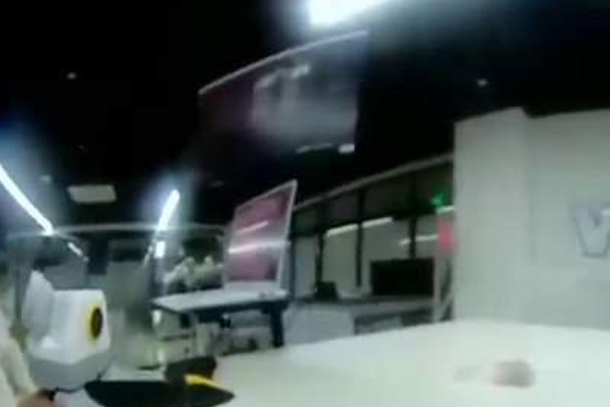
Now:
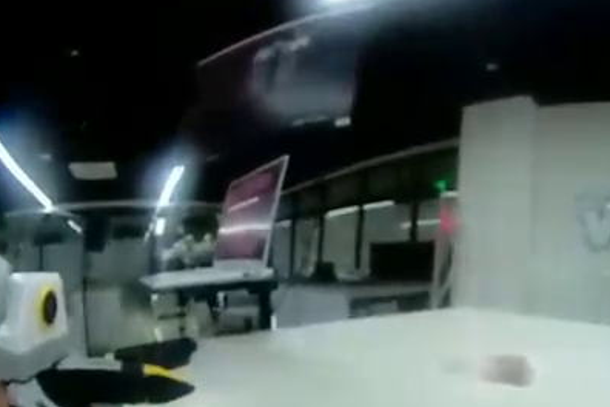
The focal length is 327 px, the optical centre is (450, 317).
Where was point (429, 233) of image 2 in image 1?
[427, 249]
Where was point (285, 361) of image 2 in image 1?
[302, 375]
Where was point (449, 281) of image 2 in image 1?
[449, 295]
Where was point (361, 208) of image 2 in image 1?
[360, 226]
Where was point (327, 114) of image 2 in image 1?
[332, 141]
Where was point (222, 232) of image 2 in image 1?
[231, 253]
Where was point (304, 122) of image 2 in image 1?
[309, 149]
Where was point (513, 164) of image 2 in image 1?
[508, 177]
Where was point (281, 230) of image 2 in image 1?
[286, 251]
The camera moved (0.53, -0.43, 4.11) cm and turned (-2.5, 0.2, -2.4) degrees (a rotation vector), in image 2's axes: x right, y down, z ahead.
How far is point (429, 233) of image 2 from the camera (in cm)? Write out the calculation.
In image 1: (427, 249)
Lens distortion: small
Without the rotation = (427, 249) rotated by (2.5, -0.2, 2.4) degrees = (429, 233)
Disparity in x = 429 - 429 = 0 px, too small to triangulate
Depth ≈ 364.9 cm
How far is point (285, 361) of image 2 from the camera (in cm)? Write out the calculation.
In image 1: (302, 375)
Lens distortion: too large to triangulate
Depth ≈ 45.3 cm
